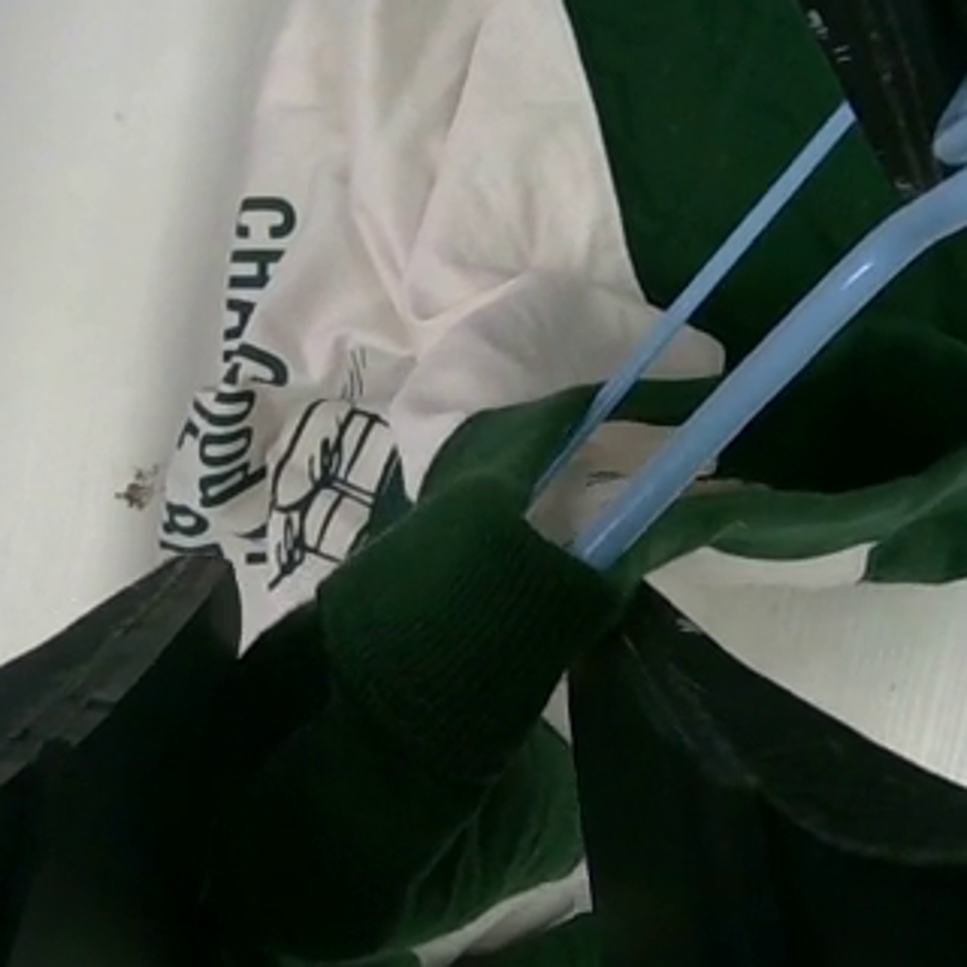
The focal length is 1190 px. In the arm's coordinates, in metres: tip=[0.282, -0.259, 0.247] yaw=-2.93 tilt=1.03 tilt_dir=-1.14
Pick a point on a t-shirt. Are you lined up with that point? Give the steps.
T-shirt: pixel (454, 285)
Going straight down, the gripper lands at: (397, 588)
Error right in the picture ≈ -0.058 m (as if seen from straight overhead; perspective puts the point's pixel right of the landing spot)
Error up in the picture ≈ 0.088 m
Picture right, in the arm's axes = (cos(yaw), sin(yaw)) = (cos(-2.93), sin(-2.93)) = (-0.978, -0.210)
Picture up, in the arm's axes = (-sin(yaw), cos(yaw)) = (0.210, -0.978)
Move = error right · picture right + error up · picture up = -0.058 · (-0.978, -0.210) + 0.088 · (0.210, -0.978) = (0.075, -0.074) m
Target = tip + move = (0.282, -0.259) + (0.075, -0.074) = (0.357, -0.333) m
Distance to move = √(0.075² + (-0.074)²) = 0.105 m
Lined up (within 0.02 m)? 0.105 ≥ 0.02, so no
